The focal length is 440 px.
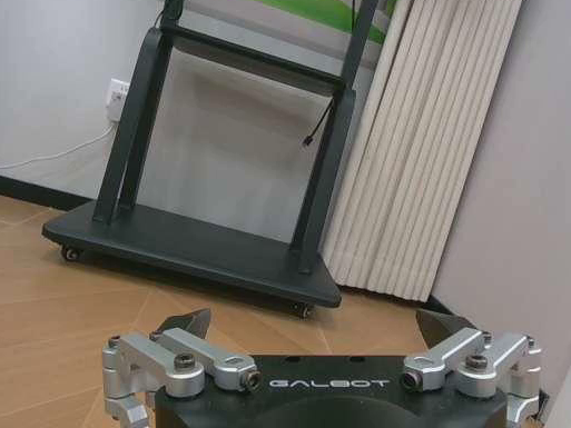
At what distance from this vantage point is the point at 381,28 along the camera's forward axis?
53.19 inches

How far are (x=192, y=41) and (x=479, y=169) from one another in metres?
0.895

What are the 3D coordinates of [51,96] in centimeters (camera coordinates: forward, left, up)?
(129.7, 69.3, 35.0)

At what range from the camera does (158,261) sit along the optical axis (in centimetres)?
96.2

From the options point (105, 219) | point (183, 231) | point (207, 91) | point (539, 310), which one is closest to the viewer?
point (539, 310)

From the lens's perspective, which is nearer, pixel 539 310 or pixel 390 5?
pixel 539 310

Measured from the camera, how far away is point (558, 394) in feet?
2.778

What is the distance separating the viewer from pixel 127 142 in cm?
106.6

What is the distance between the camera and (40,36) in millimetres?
1262

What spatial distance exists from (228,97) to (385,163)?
0.519 meters

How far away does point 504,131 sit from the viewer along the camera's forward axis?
1231mm

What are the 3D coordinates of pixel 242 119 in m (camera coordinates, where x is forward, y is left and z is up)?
(1.362, 0.135, 0.294)

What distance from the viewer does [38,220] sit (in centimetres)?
121.2

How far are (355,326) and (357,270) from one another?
26.0cm

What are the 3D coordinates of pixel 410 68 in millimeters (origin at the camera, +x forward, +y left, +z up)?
(1244, -358, 419)

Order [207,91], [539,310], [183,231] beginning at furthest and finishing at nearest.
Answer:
[207,91] > [183,231] > [539,310]

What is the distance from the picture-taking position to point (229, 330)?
0.895 m

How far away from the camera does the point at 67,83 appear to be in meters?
1.294

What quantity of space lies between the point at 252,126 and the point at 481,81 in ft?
2.293

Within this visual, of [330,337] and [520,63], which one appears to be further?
[520,63]

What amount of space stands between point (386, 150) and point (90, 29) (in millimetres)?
933

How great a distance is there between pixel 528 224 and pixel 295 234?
2.053ft

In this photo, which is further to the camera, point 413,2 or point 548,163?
point 413,2
